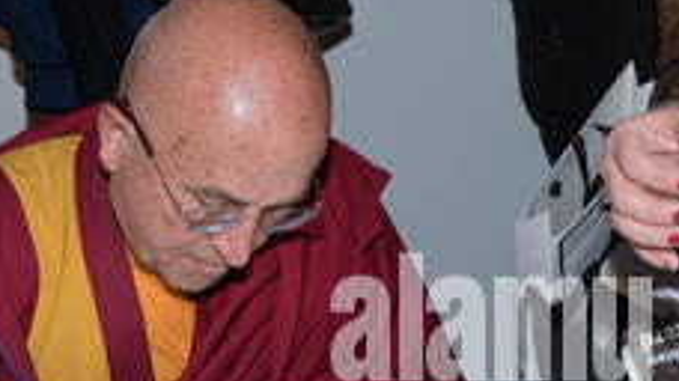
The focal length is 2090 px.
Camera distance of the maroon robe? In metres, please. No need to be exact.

around 1.7 m

